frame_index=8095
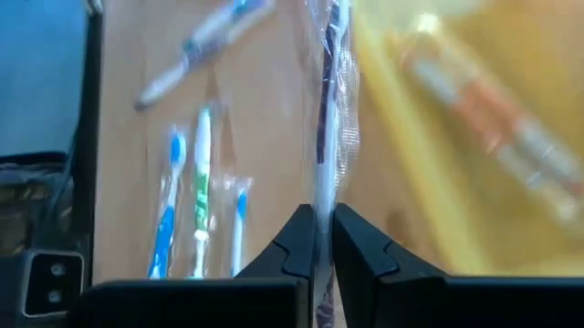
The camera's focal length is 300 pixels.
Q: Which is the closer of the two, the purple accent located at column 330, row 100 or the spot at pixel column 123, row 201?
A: the purple accent located at column 330, row 100
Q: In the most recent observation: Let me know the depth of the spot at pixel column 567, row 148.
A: about 9.1 inches
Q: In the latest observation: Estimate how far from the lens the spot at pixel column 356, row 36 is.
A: about 11.4 inches
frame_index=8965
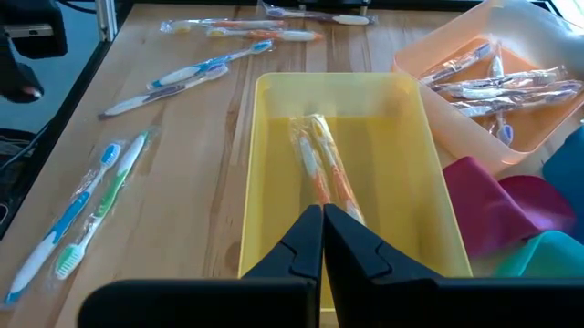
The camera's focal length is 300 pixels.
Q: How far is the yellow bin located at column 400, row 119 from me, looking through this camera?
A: about 14.5 inches
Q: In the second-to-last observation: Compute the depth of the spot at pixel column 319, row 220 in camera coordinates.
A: about 3.6 inches
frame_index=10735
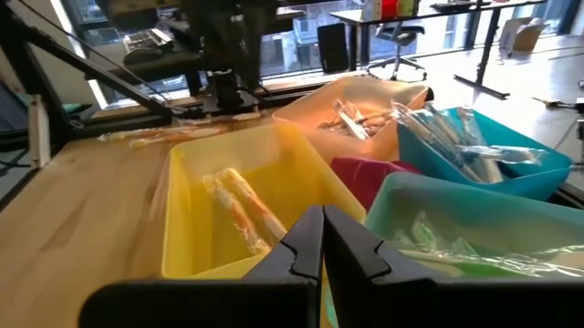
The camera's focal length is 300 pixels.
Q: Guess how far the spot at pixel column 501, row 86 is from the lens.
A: about 113.5 inches
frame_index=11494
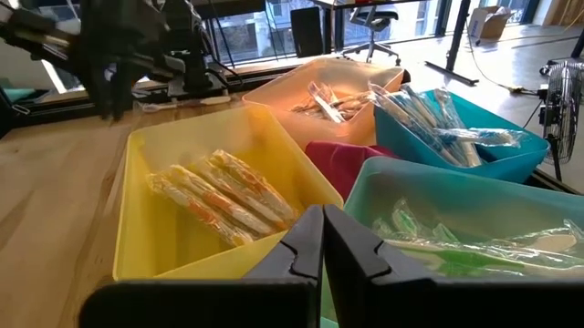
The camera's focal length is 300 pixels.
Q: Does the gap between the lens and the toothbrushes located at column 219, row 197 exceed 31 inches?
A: no
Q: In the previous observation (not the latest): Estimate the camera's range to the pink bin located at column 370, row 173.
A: about 13.9 inches
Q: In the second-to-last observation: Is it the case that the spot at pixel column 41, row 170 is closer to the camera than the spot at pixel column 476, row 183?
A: no
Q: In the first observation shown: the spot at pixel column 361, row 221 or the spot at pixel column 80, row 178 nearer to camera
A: the spot at pixel column 361, row 221
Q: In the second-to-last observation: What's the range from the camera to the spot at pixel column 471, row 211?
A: about 12.0 inches
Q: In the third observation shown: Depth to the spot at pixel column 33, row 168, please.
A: about 21.3 inches
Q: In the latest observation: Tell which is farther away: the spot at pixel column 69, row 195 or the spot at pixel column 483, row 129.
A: the spot at pixel column 69, row 195
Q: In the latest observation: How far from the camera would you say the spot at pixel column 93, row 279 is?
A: about 11.1 inches
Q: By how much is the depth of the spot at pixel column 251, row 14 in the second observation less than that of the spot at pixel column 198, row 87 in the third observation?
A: 24.2 inches
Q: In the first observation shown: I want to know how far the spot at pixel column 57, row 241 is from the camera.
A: about 9.0 inches
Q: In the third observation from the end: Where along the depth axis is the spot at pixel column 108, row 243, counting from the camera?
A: about 12.0 inches
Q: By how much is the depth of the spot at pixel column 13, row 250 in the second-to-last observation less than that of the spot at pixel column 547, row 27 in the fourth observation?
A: 156.1 inches
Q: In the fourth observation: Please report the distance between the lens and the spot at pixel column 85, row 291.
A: about 10.7 inches
